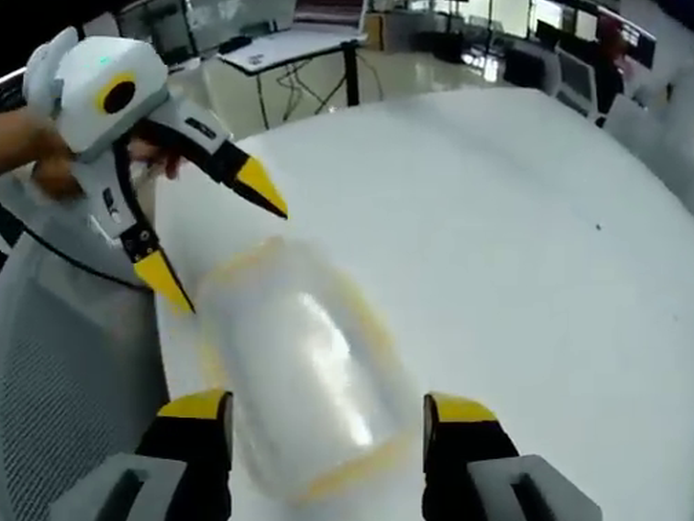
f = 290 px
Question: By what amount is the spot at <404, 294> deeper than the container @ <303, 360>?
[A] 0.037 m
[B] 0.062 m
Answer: [A] 0.037 m

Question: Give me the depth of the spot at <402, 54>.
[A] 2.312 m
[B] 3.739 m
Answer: [B] 3.739 m

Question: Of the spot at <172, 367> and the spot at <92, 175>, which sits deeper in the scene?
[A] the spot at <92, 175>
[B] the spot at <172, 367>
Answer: [B] the spot at <172, 367>

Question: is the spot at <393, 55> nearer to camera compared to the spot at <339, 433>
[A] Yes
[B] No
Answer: [B] No

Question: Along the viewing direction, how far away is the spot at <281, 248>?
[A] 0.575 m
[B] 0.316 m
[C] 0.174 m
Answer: [B] 0.316 m

